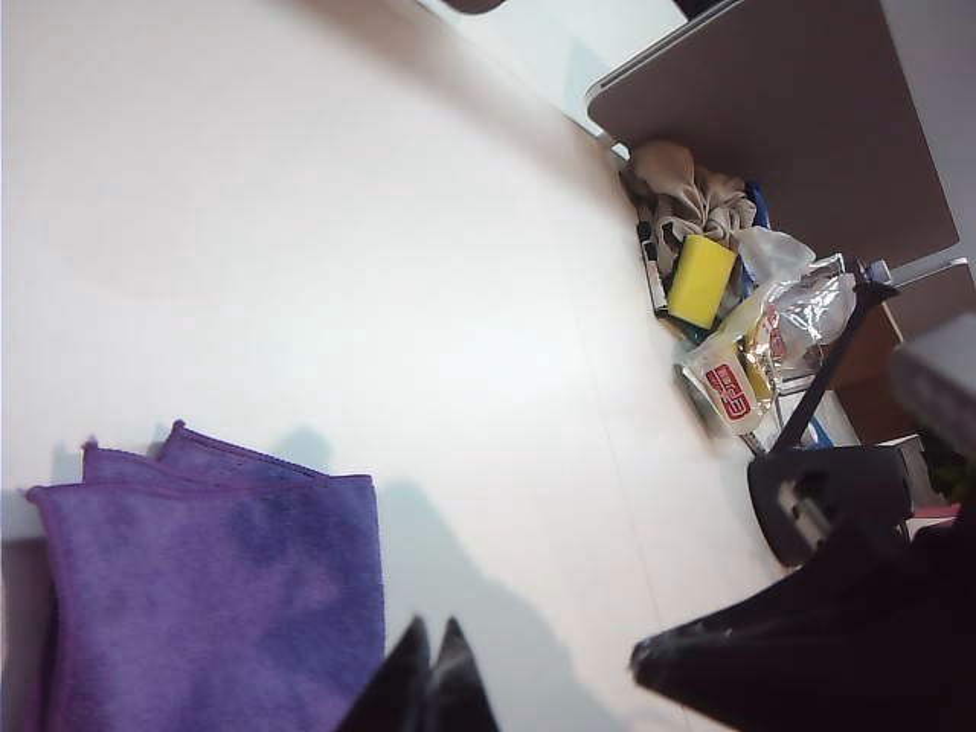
[request] Actual length of the yellow sponge, please.
(A) 10 centimetres
(B) 15 centimetres
[reply] (A) 10 centimetres
[request] I'd like to know which is nearer the camera: the cloth located at column 221, row 603 or the yellow sponge.
(A) the cloth
(B) the yellow sponge
[reply] (A) the cloth
